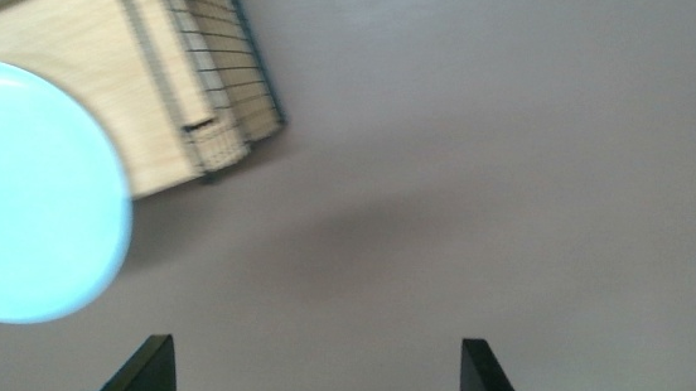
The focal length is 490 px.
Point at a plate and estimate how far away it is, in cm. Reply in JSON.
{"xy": [18, 197], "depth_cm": 34.5}
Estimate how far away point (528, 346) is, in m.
0.539
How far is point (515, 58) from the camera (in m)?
0.468
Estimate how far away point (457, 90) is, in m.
0.477
